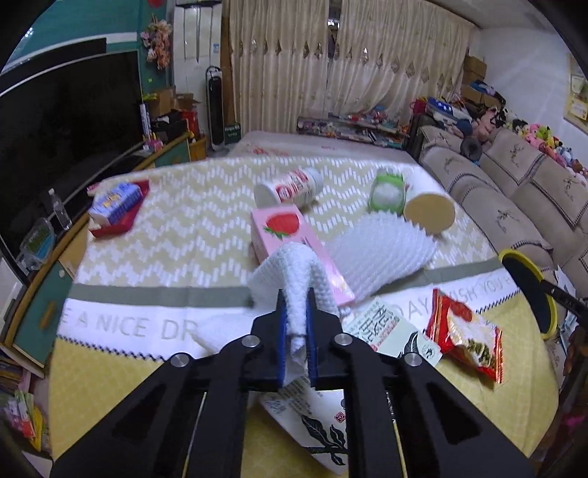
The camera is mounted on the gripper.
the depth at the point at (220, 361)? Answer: About 0.064 m
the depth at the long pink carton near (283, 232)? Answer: About 0.197 m
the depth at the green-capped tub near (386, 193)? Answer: About 0.272 m
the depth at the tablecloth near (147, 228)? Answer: About 0.244 m
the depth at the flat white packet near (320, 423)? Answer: About 0.096 m
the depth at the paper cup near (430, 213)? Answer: About 0.251 m
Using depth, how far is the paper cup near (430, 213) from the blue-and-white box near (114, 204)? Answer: About 0.419 m
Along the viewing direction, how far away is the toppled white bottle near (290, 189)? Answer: About 0.247 m
